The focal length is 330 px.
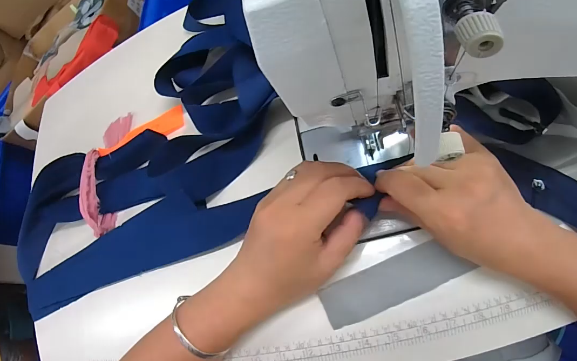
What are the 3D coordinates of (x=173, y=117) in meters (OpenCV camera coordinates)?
(-0.141, -0.080, 0.386)

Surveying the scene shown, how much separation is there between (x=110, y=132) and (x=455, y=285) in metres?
0.461

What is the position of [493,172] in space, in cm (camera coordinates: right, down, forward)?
(13.8, -1.0, 19.4)

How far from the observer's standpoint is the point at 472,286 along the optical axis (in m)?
0.235

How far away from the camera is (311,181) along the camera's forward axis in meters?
0.223

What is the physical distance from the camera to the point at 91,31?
701mm

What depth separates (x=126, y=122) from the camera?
410mm

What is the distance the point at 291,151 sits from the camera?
0.324 meters

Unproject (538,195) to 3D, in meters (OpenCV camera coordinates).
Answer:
(0.221, 0.004, 0.235)

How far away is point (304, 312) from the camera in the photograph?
0.273m

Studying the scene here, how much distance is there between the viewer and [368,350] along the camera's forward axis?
0.815 ft

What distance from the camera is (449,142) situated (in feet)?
0.509

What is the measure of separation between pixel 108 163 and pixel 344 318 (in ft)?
1.030

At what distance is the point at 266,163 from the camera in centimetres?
32.8
